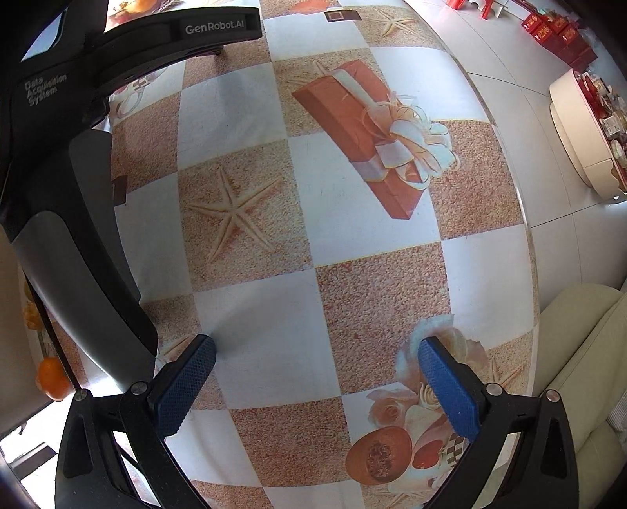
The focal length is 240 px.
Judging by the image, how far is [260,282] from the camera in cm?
12.7

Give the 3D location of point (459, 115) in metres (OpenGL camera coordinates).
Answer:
(0.099, 0.105, -0.120)

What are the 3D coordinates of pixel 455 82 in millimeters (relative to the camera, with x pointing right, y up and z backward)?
(105, 141, -119)

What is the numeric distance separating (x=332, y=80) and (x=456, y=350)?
18.9cm

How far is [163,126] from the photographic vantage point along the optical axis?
12.5 cm

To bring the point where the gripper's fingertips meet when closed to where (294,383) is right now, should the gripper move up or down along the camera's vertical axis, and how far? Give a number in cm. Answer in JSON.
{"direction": "down", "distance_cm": 3.0}

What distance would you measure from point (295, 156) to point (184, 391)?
5.14 inches

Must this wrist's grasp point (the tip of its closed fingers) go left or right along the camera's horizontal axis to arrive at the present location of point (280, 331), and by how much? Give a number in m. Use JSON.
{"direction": "left", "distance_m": 0.021}

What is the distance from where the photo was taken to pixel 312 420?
0.414 feet

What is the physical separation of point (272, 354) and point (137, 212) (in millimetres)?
127

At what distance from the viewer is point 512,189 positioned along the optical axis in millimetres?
119

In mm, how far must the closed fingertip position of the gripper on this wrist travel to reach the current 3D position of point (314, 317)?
10

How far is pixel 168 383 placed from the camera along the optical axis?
71mm

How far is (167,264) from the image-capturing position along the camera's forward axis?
126 millimetres

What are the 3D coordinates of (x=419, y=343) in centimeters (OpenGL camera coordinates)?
(5.9, -4.3, -12.4)

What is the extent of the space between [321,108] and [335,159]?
0.126ft

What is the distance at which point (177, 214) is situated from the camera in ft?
0.412

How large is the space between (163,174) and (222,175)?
0.146ft

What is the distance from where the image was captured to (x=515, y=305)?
0.119 m

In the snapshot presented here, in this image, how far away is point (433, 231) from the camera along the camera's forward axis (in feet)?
0.403

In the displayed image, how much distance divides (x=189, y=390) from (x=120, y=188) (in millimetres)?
146

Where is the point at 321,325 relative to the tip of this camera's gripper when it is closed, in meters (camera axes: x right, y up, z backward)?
(0.002, 0.005, 0.003)
